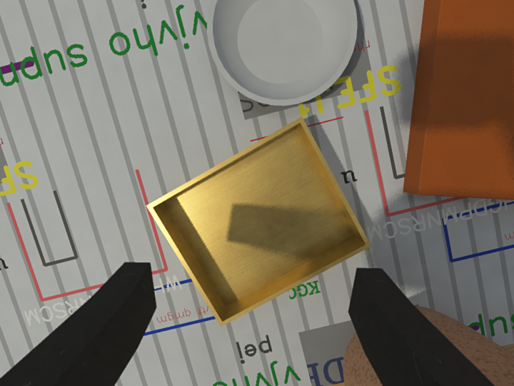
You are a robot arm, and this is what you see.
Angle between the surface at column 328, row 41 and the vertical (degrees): 54
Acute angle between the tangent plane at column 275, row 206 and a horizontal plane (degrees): 0
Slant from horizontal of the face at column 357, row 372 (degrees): 84
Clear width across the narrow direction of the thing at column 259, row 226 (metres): 0.076
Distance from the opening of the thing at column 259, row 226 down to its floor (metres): 0.016
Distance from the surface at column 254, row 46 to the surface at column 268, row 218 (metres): 0.099
